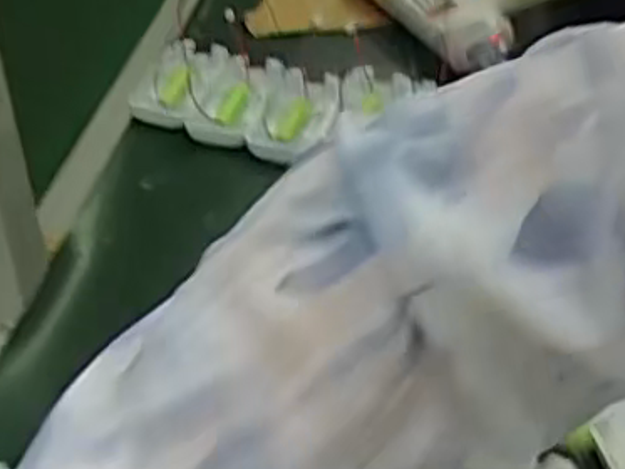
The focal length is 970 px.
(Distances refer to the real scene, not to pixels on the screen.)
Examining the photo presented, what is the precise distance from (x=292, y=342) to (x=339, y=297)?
1.6 cm

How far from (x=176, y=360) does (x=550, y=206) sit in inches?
3.86

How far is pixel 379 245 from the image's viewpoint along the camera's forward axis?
244 millimetres

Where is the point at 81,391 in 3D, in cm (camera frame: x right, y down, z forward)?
(-6.2, 4.2, 25.5)

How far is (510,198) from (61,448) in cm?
12.7

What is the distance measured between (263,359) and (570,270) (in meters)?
0.075

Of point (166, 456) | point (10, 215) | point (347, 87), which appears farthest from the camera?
point (347, 87)

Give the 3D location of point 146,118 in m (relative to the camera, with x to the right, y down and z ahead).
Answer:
(-0.108, -0.076, 0.621)

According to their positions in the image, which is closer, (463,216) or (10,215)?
(463,216)

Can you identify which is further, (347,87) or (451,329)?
(347,87)

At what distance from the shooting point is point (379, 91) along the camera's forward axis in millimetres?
660

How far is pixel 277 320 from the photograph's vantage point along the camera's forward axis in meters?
0.242

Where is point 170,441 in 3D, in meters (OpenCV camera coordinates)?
(-0.033, 0.048, 0.225)

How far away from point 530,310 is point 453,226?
27 mm

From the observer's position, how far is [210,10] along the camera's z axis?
35.92 inches

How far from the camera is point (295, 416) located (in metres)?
0.236

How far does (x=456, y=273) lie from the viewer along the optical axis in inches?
9.36

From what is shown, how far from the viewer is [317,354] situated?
9.43 inches

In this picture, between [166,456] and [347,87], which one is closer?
[166,456]

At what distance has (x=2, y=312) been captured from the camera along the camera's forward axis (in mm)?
480

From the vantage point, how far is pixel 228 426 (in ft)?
0.758

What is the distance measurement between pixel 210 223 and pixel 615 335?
1.203 ft

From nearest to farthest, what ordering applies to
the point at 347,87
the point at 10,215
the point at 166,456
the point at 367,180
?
1. the point at 166,456
2. the point at 367,180
3. the point at 10,215
4. the point at 347,87
